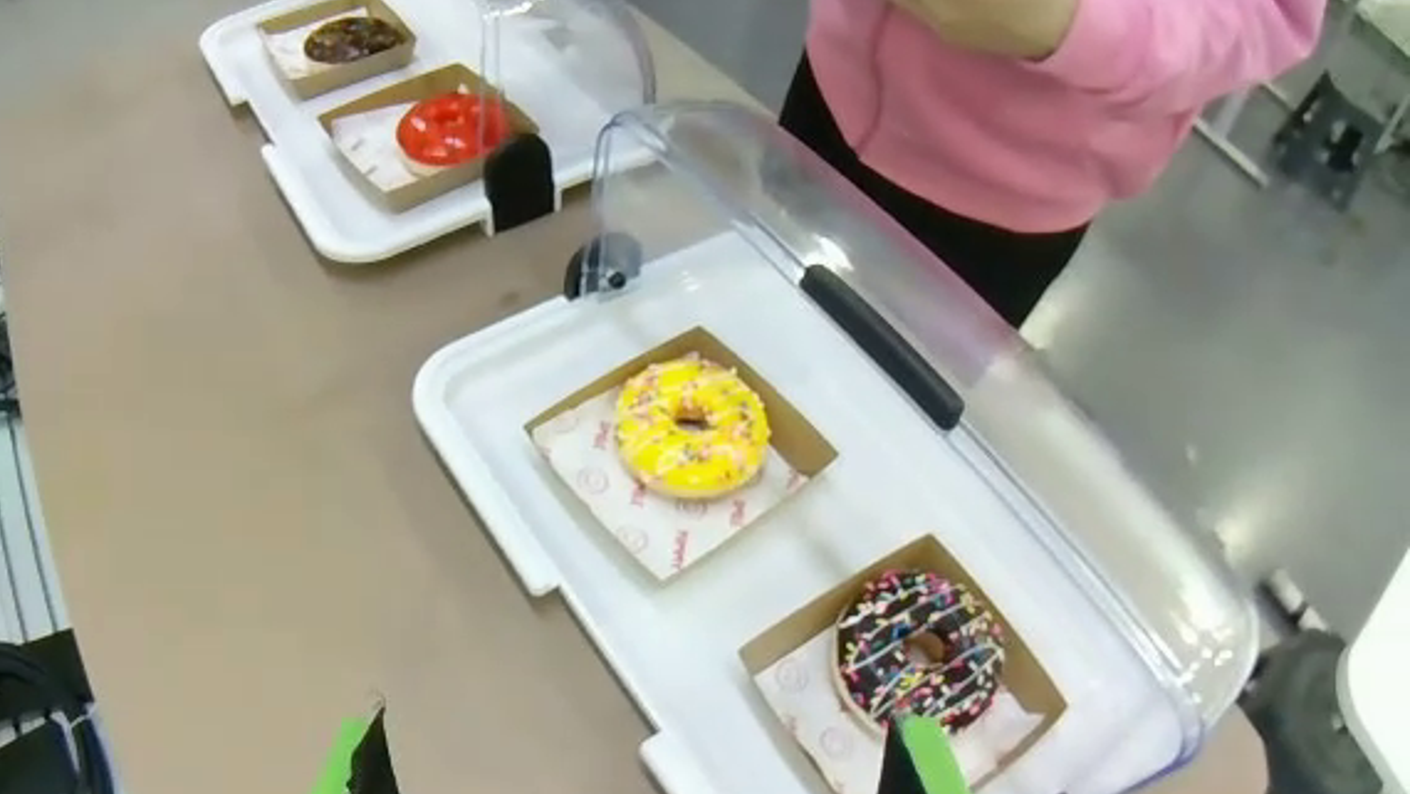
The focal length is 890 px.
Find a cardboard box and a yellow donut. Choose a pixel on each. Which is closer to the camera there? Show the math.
Cardboard box: at (317, 80), depth ≈ 72.7 cm
Yellow donut: at (693, 431), depth ≈ 54.9 cm
Comparison: 54.9 < 72.7
Closer: yellow donut
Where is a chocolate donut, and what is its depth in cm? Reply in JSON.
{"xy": [923, 649], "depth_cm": 45.4}
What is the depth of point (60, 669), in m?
0.58
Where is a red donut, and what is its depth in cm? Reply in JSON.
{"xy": [451, 129], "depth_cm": 67.4}
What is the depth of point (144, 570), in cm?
49.2
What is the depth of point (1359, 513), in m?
1.74
